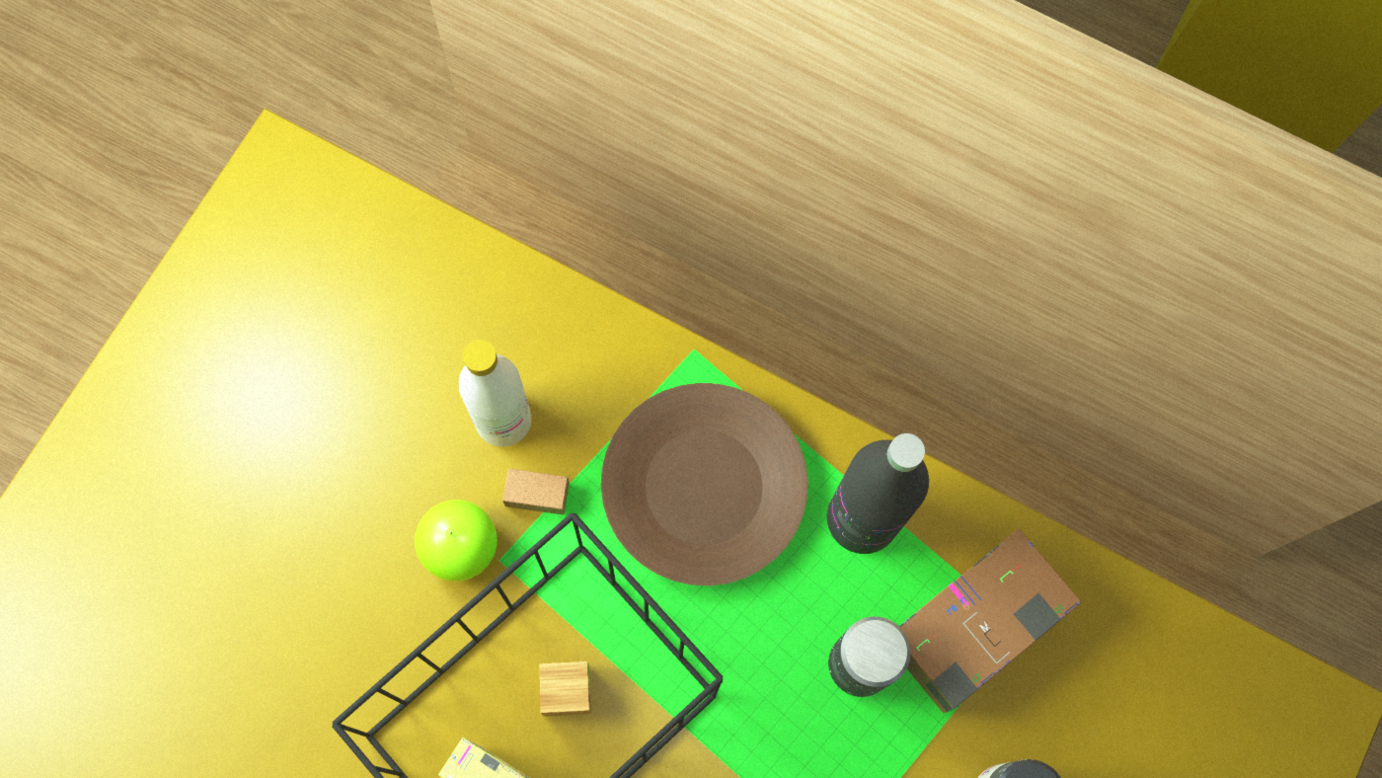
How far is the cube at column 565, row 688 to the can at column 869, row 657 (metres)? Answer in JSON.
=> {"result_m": 0.30}
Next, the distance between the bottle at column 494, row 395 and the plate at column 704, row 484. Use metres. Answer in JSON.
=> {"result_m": 0.26}
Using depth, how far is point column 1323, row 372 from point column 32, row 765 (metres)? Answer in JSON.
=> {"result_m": 1.42}
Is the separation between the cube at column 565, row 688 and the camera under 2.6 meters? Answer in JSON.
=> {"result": true}
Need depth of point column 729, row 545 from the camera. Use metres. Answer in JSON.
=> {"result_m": 1.62}
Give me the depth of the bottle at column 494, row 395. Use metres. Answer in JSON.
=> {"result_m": 1.50}
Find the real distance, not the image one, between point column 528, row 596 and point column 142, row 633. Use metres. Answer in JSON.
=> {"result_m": 0.39}
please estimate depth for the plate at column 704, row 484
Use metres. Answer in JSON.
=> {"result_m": 1.64}
